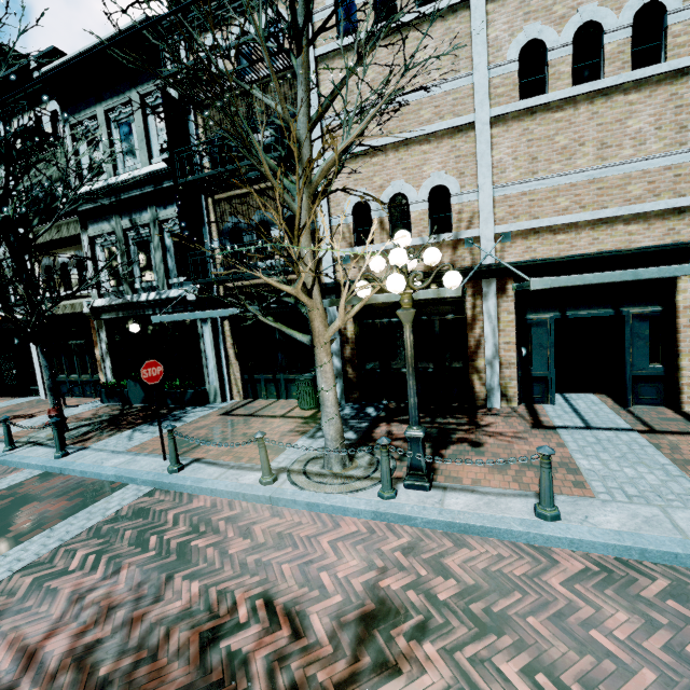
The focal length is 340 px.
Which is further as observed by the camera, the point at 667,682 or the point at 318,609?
the point at 318,609

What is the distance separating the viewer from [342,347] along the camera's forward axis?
9.70m

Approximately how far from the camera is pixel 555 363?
895 centimetres

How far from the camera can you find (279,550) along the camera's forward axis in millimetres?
4219

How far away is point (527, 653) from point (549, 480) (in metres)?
1.85

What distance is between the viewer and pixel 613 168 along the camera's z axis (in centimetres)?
702

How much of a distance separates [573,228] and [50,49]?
672 inches

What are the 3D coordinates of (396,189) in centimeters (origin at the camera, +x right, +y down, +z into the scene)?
(127, -387, 856)

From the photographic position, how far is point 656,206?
268 inches

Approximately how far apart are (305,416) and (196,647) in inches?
234

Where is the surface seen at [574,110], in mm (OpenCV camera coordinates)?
(4737, -4848, 7133)

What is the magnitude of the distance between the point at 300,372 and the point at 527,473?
6789mm

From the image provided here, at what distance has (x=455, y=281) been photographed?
4520 millimetres

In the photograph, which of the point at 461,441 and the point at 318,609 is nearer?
the point at 318,609

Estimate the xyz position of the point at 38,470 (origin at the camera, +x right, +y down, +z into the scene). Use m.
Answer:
(-6.48, 2.65, 7.29)

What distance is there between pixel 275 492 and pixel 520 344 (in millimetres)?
6459

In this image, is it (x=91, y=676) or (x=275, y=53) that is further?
(x=275, y=53)

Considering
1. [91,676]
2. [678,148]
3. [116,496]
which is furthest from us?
[678,148]

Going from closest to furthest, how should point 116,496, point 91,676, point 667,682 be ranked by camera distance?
point 667,682 < point 91,676 < point 116,496

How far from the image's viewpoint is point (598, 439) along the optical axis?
6129 mm

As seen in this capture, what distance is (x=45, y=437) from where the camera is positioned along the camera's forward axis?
9.07 m

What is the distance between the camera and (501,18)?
7.35 meters

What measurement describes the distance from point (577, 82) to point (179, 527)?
11.0m
